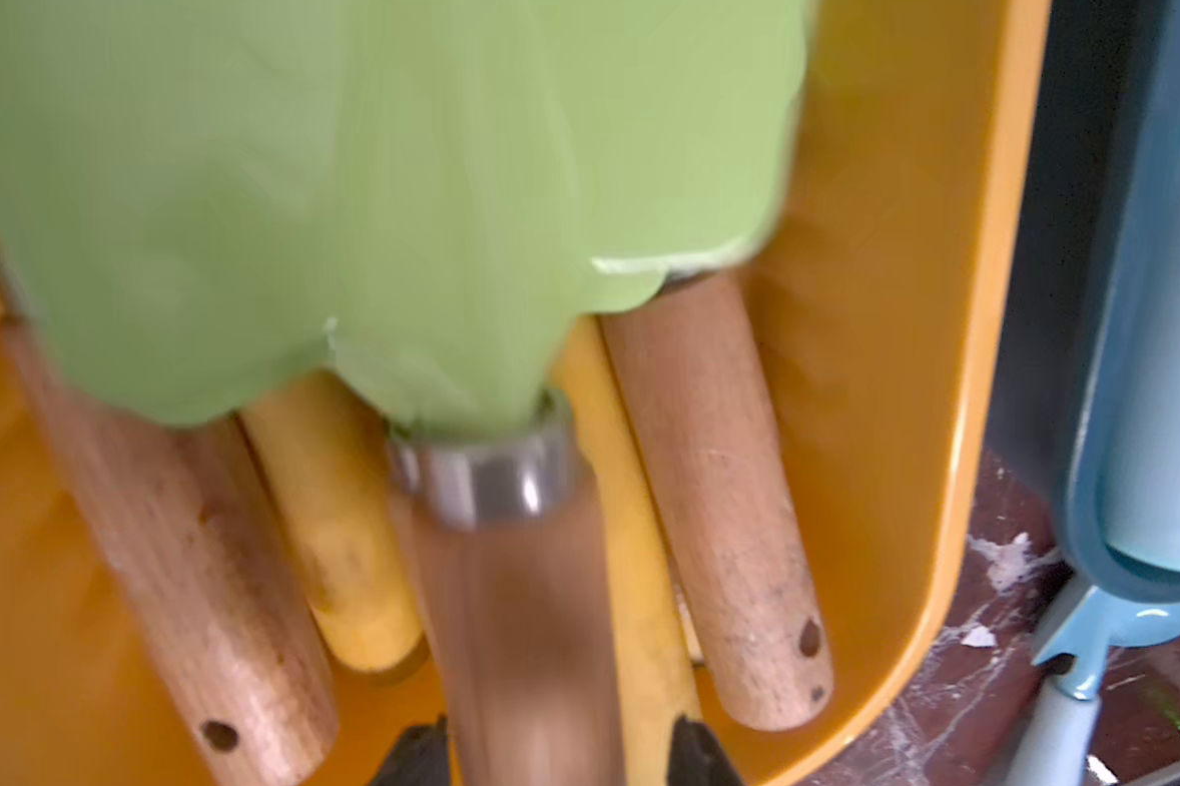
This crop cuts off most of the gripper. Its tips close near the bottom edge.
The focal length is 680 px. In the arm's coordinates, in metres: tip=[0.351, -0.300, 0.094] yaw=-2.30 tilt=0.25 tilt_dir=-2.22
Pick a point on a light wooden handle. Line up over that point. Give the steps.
Light wooden handle: at (683, 341)
Where the gripper would land: (557, 758)
Offset right in the picture: about 0.027 m
Offset up in the picture: about 0.045 m
Picture right, in the arm's axes = (cos(yaw), sin(yaw)) = (cos(-2.30), sin(-2.30)) = (-0.666, -0.746)
Picture up, in the arm's axes = (-sin(yaw), cos(yaw)) = (0.746, -0.666)
Move = offset right * picture right + offset up * picture up = 0.027 * (-0.666, -0.746) + 0.045 * (0.746, -0.666) = (0.016, -0.050) m
Goal = tip + move = (0.351, -0.300) + (0.016, -0.050) = (0.367, -0.350) m
Distance to move = sqrt(0.016^2 + (-0.050)^2) = 0.052 m
Lined up to begin with (within 0.02 m)? 0.052 >= 0.02, so no
